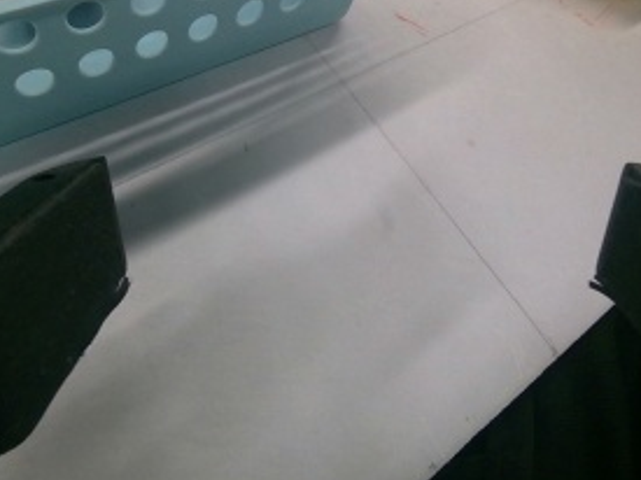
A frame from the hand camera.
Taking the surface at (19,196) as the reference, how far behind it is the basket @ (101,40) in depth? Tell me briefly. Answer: Estimated 1.9 inches.
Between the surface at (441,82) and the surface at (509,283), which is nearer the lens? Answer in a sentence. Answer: The surface at (509,283) is the nearer one.
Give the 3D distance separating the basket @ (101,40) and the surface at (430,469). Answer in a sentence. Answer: I'd say 5.2 inches.
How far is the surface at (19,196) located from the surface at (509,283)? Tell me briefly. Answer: ~5.1 inches
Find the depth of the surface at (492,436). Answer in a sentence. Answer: It's about 5.2 inches away.
